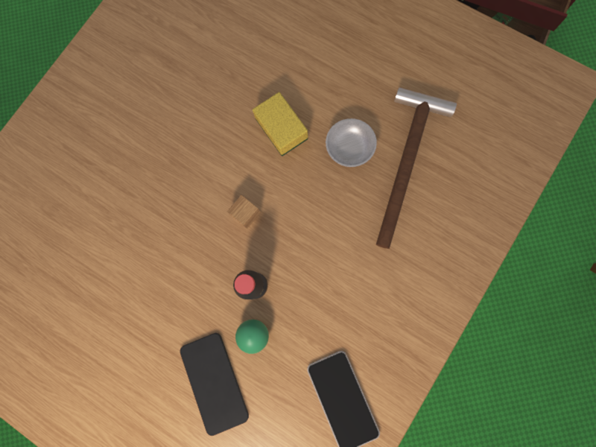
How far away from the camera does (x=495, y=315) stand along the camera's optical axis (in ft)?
5.19

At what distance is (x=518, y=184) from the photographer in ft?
2.42

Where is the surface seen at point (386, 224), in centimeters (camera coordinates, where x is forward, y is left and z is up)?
(71.2, -15.6, -0.2)

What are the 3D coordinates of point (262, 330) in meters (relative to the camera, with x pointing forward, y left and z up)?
(0.669, 0.059, -0.178)

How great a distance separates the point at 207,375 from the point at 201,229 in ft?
0.85

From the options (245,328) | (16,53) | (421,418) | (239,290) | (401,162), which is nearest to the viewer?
(239,290)

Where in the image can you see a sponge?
[280,124]

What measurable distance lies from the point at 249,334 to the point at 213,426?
17.5cm

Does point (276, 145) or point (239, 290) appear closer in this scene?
point (239, 290)

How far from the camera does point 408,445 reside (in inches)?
59.73

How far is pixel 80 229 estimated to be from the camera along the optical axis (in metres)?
0.76

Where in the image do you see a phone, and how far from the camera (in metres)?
(214, 384), 0.693 metres

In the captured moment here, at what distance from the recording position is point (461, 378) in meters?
1.55

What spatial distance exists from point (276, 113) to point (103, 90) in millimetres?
364

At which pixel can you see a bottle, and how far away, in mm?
(250,284), 619 mm

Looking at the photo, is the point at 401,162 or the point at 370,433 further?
the point at 401,162

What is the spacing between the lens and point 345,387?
68.3 cm

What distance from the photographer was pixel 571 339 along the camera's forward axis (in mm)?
1555

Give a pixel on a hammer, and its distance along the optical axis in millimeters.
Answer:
(409, 154), 730 millimeters

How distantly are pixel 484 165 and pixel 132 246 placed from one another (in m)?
0.67

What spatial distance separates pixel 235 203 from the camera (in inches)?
28.14
